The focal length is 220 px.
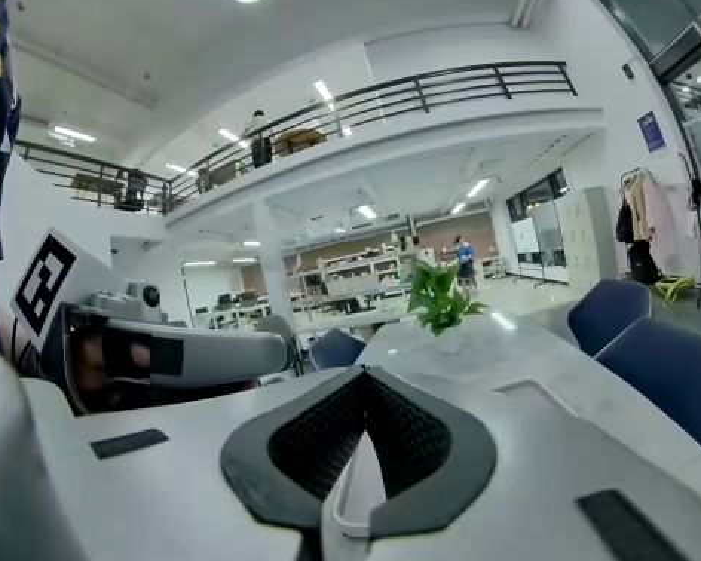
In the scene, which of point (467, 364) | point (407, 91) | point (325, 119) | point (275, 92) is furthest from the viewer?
point (275, 92)

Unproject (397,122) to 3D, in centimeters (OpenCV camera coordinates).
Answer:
(58.0, -201.0, 239.3)

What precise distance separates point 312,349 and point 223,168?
165.60 inches

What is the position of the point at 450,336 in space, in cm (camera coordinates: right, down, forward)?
(31.6, 18.3, 66.9)

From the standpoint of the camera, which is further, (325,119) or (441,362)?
(325,119)

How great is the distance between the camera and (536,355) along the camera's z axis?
49.4 centimetres

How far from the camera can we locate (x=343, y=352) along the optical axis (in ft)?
3.13

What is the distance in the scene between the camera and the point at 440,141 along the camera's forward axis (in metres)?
2.36

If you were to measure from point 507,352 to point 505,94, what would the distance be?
3715 mm

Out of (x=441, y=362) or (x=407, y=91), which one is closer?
(x=441, y=362)

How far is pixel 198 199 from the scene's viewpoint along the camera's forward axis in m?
3.33

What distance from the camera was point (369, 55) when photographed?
267.1cm

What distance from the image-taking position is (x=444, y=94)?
7.873 ft

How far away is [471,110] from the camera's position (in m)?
2.12

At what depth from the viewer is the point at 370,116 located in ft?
9.12

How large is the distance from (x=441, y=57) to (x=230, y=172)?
164.07 inches

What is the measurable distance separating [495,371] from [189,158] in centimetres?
854.4

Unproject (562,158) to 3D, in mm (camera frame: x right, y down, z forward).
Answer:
(4117, -2291, 2881)

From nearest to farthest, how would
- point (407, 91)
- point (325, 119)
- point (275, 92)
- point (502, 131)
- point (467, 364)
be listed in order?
1. point (467, 364)
2. point (502, 131)
3. point (407, 91)
4. point (325, 119)
5. point (275, 92)

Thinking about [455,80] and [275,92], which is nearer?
[455,80]

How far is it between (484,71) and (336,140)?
8.520 feet

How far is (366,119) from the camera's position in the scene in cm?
280.7

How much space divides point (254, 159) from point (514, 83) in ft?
14.34
